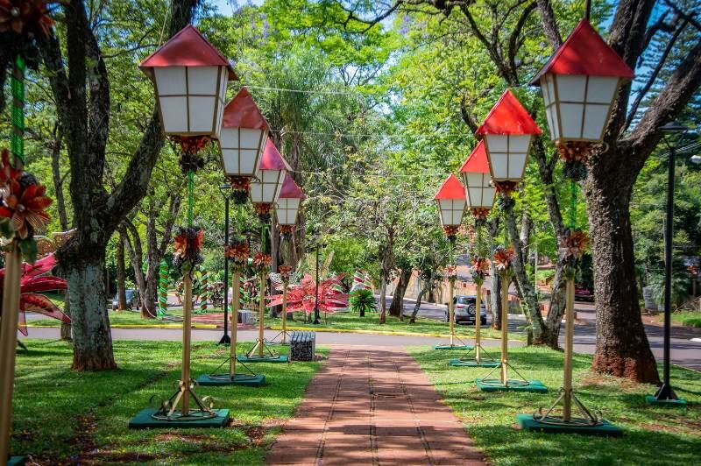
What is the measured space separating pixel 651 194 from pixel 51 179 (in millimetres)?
34755

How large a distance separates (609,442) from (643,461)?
77 cm

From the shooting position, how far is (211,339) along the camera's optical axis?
20.1 metres

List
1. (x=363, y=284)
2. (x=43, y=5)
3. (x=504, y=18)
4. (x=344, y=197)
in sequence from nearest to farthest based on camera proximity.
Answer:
(x=43, y=5) < (x=504, y=18) < (x=344, y=197) < (x=363, y=284)

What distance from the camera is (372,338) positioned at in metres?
22.3

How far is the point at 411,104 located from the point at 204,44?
15.6 metres

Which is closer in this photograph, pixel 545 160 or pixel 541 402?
pixel 541 402

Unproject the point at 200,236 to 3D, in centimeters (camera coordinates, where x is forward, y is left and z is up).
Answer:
(811, 187, -4)

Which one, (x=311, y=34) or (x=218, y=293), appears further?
(x=218, y=293)

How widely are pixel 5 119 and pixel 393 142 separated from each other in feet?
59.8

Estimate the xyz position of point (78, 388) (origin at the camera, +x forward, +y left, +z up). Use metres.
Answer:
(9.34, 3.89, -2.22)

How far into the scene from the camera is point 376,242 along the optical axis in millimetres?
28219

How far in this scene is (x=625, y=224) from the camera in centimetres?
1103

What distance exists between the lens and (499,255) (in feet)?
36.9

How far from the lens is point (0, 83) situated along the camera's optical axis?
5.18 metres

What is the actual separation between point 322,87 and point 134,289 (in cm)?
2624

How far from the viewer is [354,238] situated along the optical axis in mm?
30531

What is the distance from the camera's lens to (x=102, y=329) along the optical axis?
1092cm

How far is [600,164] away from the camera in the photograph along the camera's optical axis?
432 inches

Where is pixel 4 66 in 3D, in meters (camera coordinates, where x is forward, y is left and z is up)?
(4.93, 2.61, 1.26)

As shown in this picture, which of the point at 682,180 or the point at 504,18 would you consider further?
the point at 682,180

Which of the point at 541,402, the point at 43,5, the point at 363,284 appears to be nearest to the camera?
the point at 43,5

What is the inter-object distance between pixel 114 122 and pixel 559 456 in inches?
635
